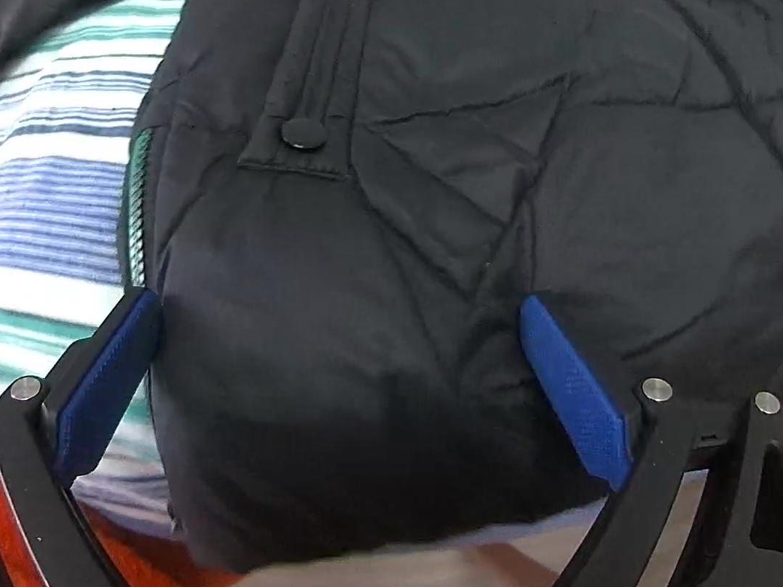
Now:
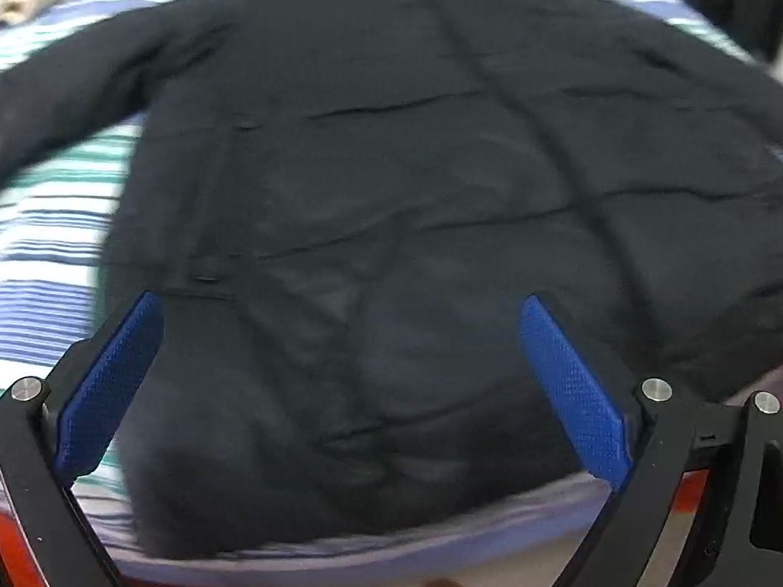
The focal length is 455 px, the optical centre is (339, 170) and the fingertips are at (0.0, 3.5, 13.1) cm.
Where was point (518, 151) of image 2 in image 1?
[672, 33]
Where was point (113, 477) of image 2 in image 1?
[140, 436]
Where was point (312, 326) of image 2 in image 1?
[461, 218]
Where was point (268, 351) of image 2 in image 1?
[397, 251]
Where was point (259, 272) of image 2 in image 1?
[378, 140]
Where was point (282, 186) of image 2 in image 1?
[398, 37]
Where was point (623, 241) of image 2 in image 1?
out of view
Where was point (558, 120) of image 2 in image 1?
[698, 10]
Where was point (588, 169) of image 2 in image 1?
[741, 67]
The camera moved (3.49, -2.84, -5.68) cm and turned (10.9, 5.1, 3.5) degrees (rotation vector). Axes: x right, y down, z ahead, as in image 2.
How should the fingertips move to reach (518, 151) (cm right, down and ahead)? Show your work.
In image 1: (672, 33)
Lens distortion: too large to triangulate
Depth: about 24.3 cm
Right of the camera: about 10.1 cm
Down from the camera: about -1.0 cm
Offset = (right, down, depth) - fingertips = (10.1, -1.0, 24.3) - (0.0, 3.5, 13.1) = (10.1, -4.5, 11.2) cm
Between the fingers? no
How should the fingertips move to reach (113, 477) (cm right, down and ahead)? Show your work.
In image 1: (140, 436)
Lens distortion: too large to triangulate
Depth: about 14.2 cm
Right of the camera: about -9.6 cm
Down from the camera: about 13.0 cm
Offset = (right, down, depth) - fingertips = (-9.6, 13.0, 14.2) - (0.0, 3.5, 13.1) = (-9.6, 9.5, 1.1) cm
Between the fingers? no
